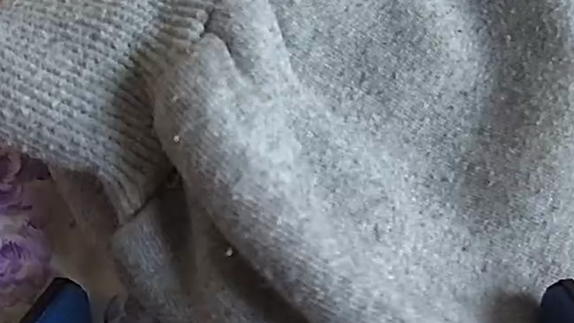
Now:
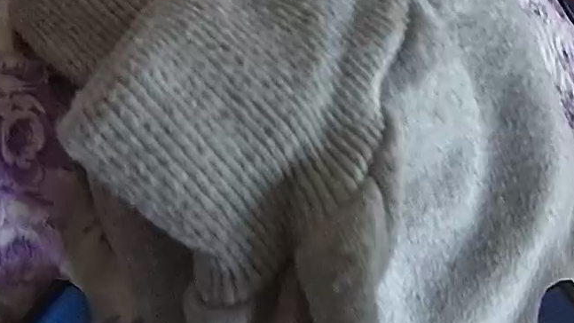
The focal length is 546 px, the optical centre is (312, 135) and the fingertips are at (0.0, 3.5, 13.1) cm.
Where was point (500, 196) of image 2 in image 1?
[507, 36]
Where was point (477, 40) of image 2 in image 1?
out of view
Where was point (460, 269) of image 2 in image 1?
[492, 131]
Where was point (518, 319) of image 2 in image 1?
out of view
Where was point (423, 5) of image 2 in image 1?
out of view
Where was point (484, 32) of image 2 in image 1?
out of view
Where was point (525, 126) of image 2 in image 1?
out of view
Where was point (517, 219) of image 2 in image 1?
[541, 50]
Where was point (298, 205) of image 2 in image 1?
[149, 88]
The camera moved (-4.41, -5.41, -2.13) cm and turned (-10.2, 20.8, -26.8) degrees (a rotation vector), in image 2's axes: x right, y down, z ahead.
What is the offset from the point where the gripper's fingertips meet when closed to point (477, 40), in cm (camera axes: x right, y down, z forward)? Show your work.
Match in image 1: out of view, so can't triangulate
Estimated depth ≈ 13.4 cm
Right of the camera ≈ 4.2 cm
Down from the camera ≈ -2.4 cm
Offset = (right, down, depth) − fingertips = (4.2, -2.4, 13.4) − (0.0, 3.5, 13.1) = (4.2, -5.9, 0.3) cm
Between the fingers? no
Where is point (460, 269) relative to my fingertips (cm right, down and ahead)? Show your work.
Match in image 1: (492, 131)
Lens distortion: small
Without the rotation = (492, 131) rotated by (10.2, -20.8, 26.8) degrees = (300, 72)
Shift in y = 72 − 269 = -197 px
Pixels from centre = 72 − 135 = -63 px
Depth = (focal length × move down − pixels from centre × move ahead) / shift = (546 × (-5.41) − (-63) × (-2.13)) / (-197) = (-2953.86 − 134.19) / (-197) = -3088.05 / (-197) = 15.7 cm
Right of the camera ≈ 4.5 cm
Down from the camera ≈ 4.0 cm
Offset = (right, down, depth) − fingertips = (4.5, 4.0, 15.7) − (0.0, 3.5, 13.1) = (4.5, 0.5, 2.6) cm
Between the fingers? no
